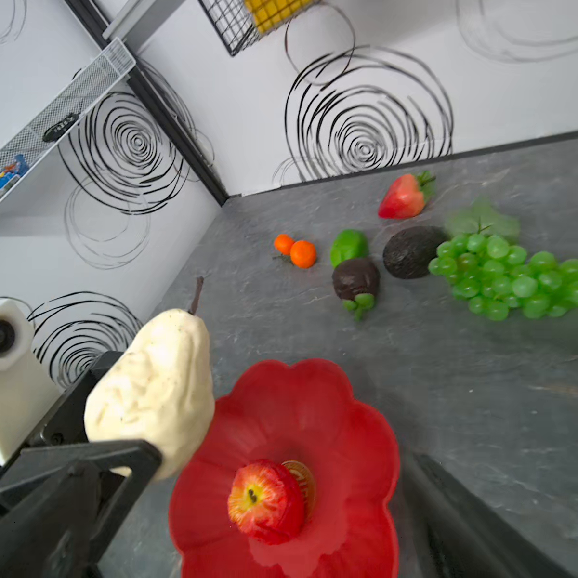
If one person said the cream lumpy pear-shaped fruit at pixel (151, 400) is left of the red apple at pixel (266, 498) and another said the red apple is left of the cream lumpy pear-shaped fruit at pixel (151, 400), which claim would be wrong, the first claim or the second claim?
the second claim
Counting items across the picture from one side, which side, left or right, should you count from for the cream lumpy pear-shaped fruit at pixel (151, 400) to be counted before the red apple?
left
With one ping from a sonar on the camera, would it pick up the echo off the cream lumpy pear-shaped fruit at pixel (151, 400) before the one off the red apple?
yes
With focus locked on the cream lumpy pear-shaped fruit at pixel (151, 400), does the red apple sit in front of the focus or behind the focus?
behind the focus
